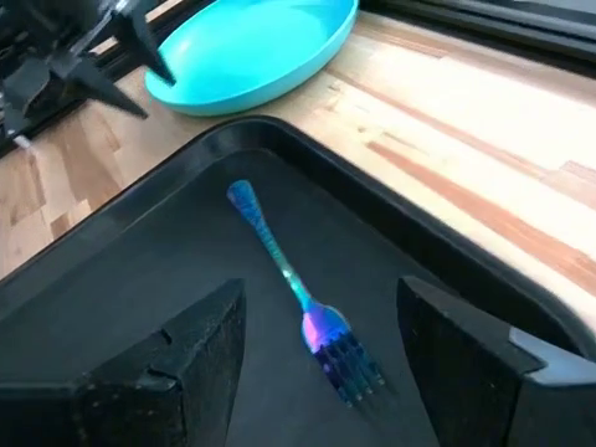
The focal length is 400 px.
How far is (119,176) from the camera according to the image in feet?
1.36

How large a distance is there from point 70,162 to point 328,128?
0.32m

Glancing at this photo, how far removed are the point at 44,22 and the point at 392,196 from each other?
31.5 centimetres

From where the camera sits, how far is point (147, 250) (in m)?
0.33

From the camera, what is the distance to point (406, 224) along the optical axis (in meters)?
0.24

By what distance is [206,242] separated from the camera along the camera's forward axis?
1.018 ft

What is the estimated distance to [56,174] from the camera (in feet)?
1.52

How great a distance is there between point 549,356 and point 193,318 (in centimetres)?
6.2

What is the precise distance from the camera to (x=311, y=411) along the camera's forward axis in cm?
21.2

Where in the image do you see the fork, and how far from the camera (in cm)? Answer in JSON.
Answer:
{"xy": [293, 286], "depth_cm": 26.1}

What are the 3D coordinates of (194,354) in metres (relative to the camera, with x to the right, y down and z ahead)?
(-0.016, 0.021, 0.063)

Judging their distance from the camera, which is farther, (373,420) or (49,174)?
(49,174)

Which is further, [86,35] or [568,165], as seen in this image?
[86,35]

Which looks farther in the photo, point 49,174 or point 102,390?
point 49,174

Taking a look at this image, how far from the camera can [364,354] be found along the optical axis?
0.22m

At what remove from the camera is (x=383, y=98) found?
0.35 metres

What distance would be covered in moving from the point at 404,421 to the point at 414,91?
260 mm

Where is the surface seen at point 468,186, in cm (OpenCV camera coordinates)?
(11.3, -2.4, 26.8)
